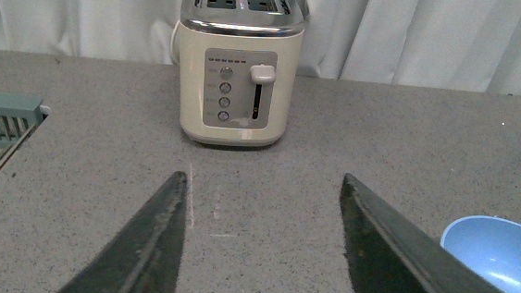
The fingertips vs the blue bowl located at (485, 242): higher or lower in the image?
Higher
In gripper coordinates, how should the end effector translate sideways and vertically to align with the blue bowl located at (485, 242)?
Right 25.4 cm, then down 22.9 cm
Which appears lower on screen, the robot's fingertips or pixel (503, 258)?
Pixel (503, 258)
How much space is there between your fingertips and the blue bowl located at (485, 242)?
About 38.5 cm
